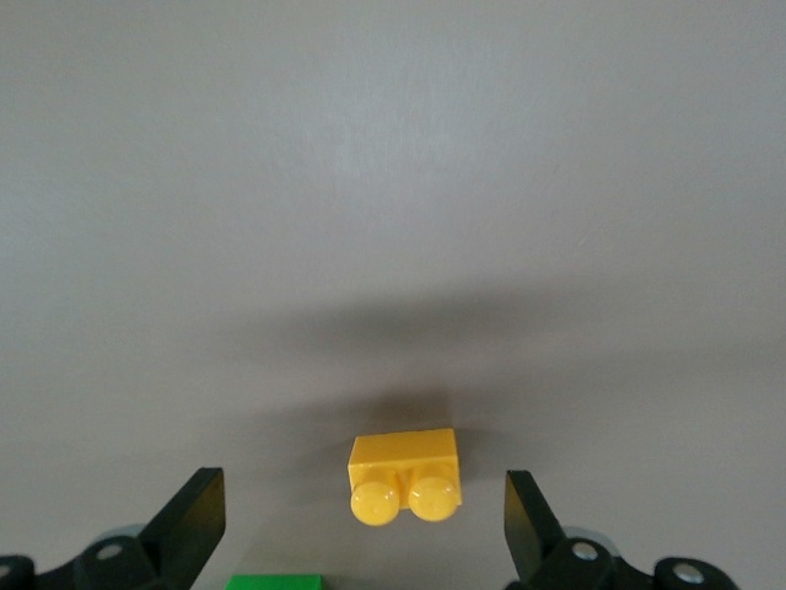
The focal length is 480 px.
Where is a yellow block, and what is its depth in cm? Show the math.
Pixel: (399, 470)
Opposite edges: (350, 482), (458, 473)
Span in the image = √((458 - 350)² + (482 - 473)²) = 108 px
Physical span ≈ 6.2 cm
Distance = focal length × physical span / span in the image = 480 × 6.2 / 108 = 27.6 cm
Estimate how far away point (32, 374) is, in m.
0.301
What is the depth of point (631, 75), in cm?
25.5
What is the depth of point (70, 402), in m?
0.305
